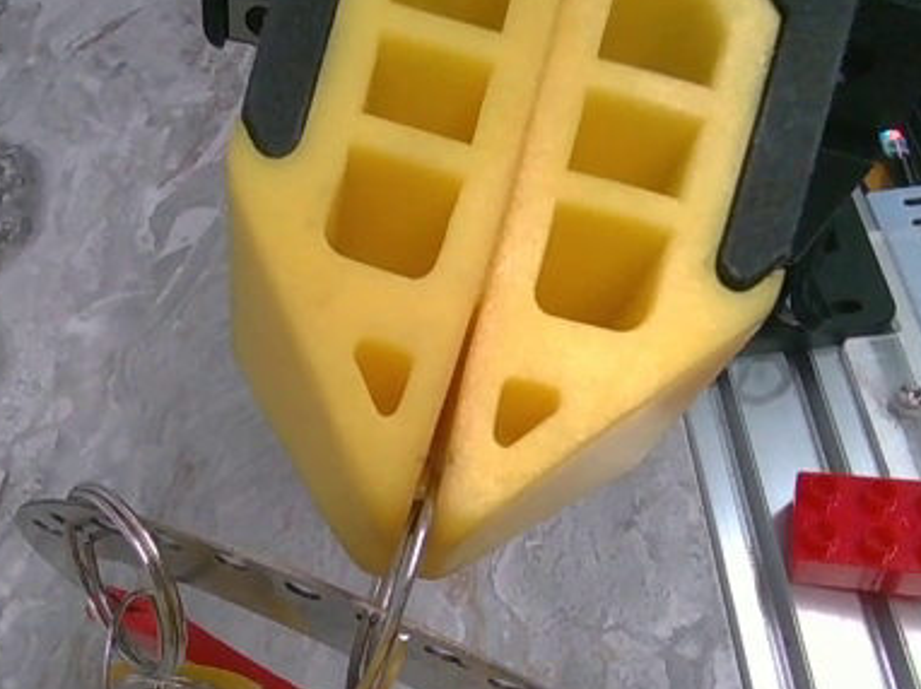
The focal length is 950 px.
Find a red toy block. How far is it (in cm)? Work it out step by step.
Position in the image: (900, 538)
Opposite edges: (908, 595), (917, 482)
Size in pixels = √((917 − 908)² + (595 − 482)²) = 113 px
True size ≈ 3.5 cm
Distance = focal length × true size / size in pixels = 950 × 3.5 / 113 = 29.4 cm
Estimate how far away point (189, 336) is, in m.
0.413
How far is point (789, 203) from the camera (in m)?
0.083
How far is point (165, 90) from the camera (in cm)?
51.0
